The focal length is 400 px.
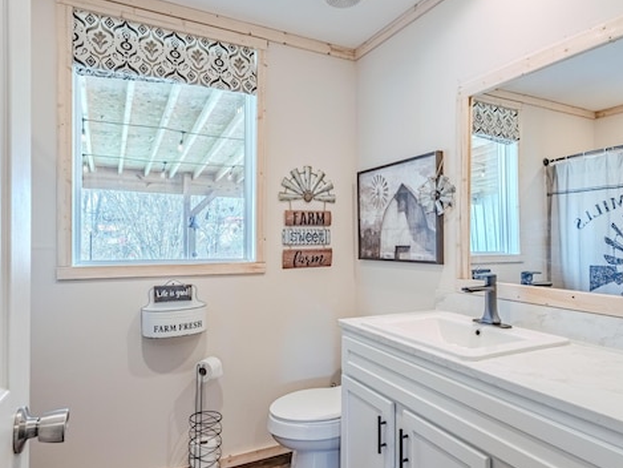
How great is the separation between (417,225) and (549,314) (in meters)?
0.75

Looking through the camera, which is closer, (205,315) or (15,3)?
(15,3)

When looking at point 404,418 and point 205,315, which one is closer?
point 404,418

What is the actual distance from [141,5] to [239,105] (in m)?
0.70

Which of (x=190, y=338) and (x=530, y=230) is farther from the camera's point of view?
(x=190, y=338)

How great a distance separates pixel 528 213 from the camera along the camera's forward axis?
1.72 meters

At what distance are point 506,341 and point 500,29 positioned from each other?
130cm

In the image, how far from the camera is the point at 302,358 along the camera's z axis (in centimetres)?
245

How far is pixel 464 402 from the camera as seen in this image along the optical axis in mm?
1200

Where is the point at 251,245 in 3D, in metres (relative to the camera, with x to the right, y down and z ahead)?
(-0.36, 0.07, 2.34)

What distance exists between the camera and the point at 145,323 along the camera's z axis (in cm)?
192

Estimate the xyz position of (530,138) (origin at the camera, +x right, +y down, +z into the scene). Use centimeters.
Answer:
(89, -39, 173)

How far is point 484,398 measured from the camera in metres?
1.14

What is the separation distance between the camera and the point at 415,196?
2.17 meters

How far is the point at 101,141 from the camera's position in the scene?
79.3 inches

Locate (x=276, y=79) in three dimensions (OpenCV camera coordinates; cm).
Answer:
(-22, -93, 241)

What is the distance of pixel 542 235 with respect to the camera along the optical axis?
1659 millimetres

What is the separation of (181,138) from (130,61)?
0.45 metres

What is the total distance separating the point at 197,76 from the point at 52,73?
703mm

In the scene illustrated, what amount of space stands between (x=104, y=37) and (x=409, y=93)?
1.62 meters

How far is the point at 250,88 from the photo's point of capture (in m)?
2.31

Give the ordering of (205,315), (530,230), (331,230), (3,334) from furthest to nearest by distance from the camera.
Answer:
1. (331,230)
2. (205,315)
3. (530,230)
4. (3,334)

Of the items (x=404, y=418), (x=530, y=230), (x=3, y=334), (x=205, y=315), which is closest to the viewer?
(x=3, y=334)
